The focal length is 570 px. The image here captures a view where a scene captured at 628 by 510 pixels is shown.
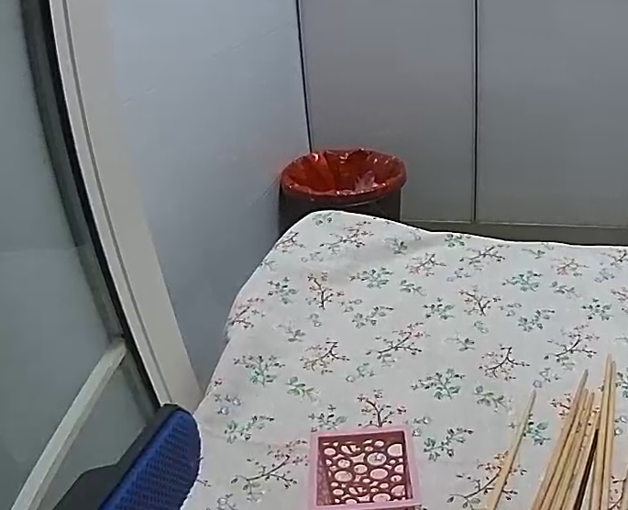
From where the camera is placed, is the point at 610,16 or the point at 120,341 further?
the point at 610,16

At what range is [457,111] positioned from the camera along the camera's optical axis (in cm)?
120.7

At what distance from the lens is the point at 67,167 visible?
1.356 feet

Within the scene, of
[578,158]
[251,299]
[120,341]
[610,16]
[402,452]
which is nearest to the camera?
[402,452]

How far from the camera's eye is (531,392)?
0.544m

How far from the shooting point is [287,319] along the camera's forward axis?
687mm

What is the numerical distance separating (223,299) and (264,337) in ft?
1.044

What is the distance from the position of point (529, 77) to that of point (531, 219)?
1.156 feet

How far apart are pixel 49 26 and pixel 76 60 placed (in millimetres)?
39

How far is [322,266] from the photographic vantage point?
30.07 inches

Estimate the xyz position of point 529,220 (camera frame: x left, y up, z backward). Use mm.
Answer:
(-516, 84, -1291)

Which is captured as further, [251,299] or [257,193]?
[257,193]

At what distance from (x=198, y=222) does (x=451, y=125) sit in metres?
0.651

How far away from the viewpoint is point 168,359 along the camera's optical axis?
21.91 inches

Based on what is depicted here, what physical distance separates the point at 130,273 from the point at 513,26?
964 mm

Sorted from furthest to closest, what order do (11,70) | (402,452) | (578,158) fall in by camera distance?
(578,158) > (402,452) > (11,70)

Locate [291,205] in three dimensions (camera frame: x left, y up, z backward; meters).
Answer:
(0.046, 0.101, -1.149)

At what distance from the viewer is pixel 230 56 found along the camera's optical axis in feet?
3.026

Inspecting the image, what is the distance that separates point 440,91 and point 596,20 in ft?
1.252

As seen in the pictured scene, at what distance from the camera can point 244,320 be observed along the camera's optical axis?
0.671 m

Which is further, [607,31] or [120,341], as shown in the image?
[607,31]

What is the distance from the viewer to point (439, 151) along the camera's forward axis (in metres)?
1.269

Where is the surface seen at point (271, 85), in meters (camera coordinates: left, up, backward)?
(0.093, 0.338, -1.106)
